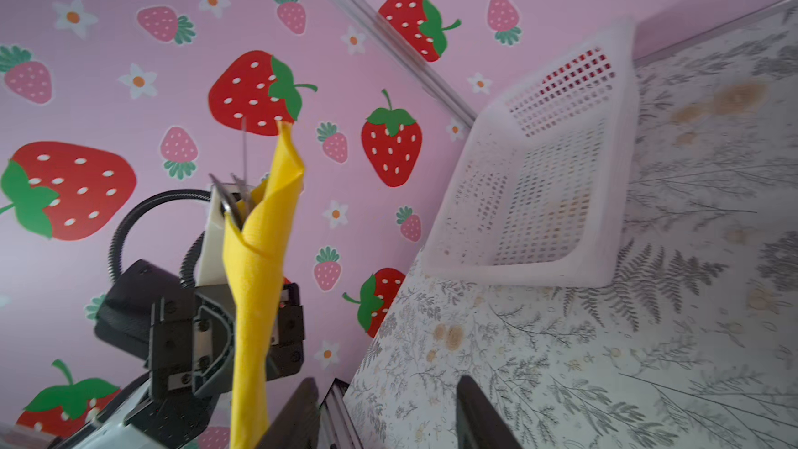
Input: From the tips of the fingers, how far forward along the approach axis is the yellow napkin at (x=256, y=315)? Roughly is fine.
Output: 5 cm.
Input: Would the gripper have to move left or right to meet the yellow napkin?
Output: Left.
